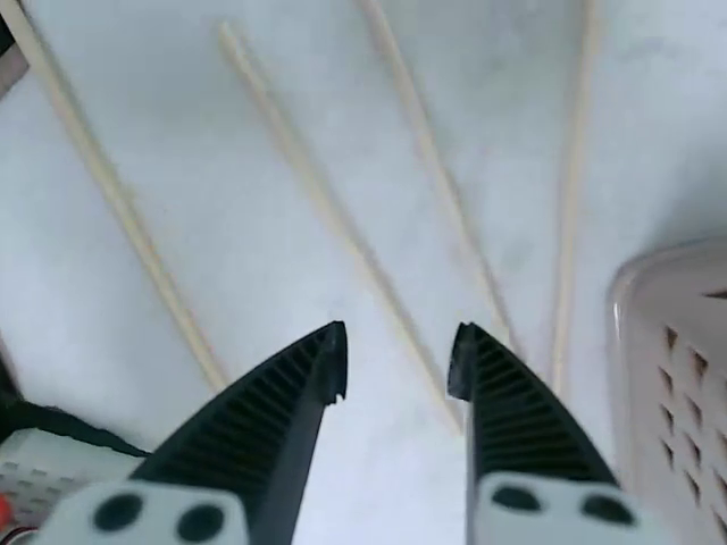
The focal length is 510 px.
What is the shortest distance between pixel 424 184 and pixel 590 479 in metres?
0.127

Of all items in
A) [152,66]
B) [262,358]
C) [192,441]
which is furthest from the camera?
[262,358]

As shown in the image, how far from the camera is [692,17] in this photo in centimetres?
17.5

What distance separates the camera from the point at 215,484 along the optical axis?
0.083m

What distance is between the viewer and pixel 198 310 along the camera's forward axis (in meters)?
0.203

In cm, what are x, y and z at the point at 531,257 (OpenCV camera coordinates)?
(6.8, -0.3, 20.2)

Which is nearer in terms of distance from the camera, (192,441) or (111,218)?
(192,441)

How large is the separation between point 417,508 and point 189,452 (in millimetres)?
189

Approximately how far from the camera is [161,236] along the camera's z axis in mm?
191

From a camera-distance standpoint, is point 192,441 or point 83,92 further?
point 83,92

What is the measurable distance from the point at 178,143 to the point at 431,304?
112 millimetres

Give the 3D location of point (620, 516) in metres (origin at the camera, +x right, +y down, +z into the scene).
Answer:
(0.037, 0.036, 0.073)

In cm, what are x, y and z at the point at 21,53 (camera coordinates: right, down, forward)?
(-10.8, -6.7, 16.5)

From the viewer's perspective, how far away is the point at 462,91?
179mm

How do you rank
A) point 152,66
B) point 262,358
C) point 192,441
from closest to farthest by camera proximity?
point 192,441 < point 152,66 < point 262,358

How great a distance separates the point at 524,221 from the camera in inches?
7.77

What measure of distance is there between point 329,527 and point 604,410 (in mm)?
140

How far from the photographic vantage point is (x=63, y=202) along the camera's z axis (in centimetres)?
18.4

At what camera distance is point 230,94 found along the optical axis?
0.174 m

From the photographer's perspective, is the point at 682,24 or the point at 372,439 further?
the point at 372,439

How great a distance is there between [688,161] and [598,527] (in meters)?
0.170

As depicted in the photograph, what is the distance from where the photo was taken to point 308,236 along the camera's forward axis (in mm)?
195

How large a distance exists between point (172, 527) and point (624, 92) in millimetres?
190
